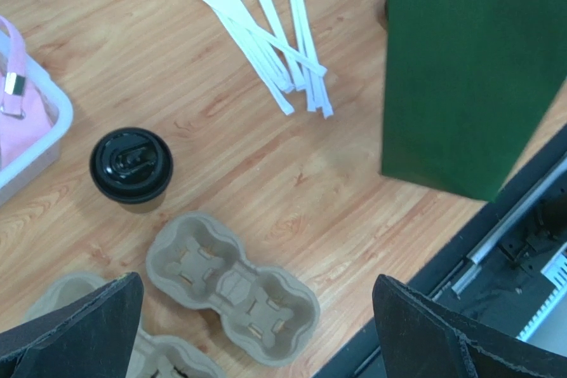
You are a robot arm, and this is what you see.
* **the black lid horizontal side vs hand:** left
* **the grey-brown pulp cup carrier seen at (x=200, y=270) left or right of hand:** left
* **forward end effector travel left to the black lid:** 0.258 m
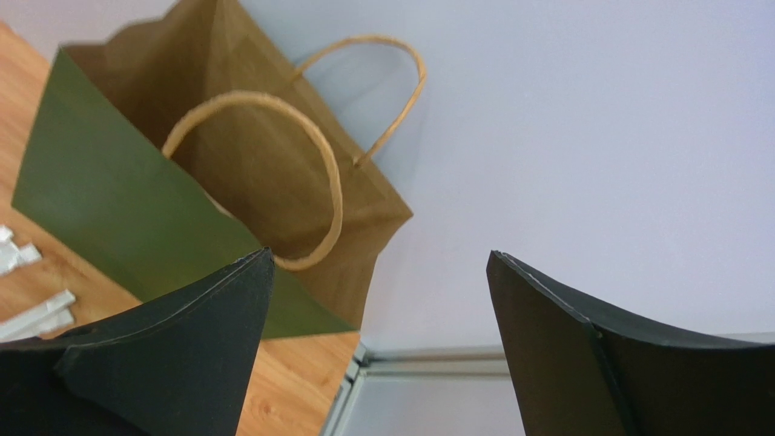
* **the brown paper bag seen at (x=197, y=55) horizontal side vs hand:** left
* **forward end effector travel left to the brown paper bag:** 0.208 m
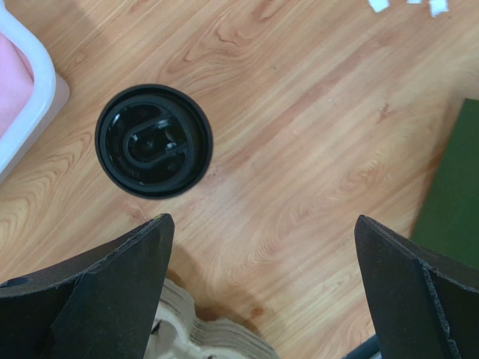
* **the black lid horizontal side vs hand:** left
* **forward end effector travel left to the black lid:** 0.096 m
